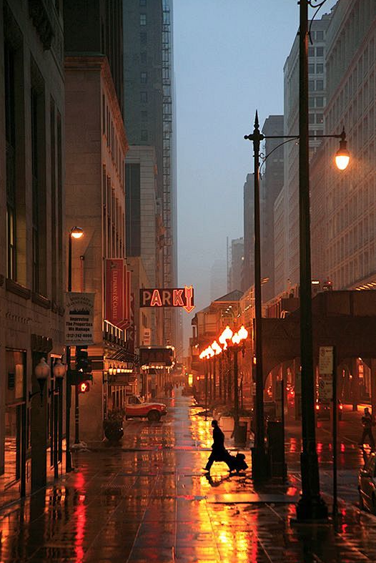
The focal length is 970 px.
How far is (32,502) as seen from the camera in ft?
76.2

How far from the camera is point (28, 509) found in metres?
21.8

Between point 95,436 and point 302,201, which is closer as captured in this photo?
point 302,201

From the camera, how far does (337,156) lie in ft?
71.6

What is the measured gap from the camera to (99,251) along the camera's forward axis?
53.0 m

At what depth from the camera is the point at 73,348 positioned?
171 ft

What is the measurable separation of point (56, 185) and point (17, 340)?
42.4ft

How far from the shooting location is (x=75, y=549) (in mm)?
16007

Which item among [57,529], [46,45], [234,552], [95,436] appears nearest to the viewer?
[234,552]

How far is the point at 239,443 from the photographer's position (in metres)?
43.5

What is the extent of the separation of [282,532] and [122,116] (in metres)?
59.5

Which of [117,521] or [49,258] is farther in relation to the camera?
[49,258]

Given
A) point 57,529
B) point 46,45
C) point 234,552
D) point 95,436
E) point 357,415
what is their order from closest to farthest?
point 234,552 < point 57,529 < point 46,45 < point 95,436 < point 357,415

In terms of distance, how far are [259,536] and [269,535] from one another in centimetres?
28

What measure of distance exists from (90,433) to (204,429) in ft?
28.9

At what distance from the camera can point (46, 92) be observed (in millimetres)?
38264

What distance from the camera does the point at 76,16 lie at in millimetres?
56060

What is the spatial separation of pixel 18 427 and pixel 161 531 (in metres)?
13.0

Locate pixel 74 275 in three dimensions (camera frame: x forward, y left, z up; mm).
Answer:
(52251, 6112, 308)

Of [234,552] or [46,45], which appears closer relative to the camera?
[234,552]

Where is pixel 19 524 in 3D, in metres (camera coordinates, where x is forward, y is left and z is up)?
(19.38, 3.37, -4.85)

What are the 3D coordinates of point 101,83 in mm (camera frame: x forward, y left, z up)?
(54677, 4901, 11173)

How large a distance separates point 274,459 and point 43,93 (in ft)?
58.1
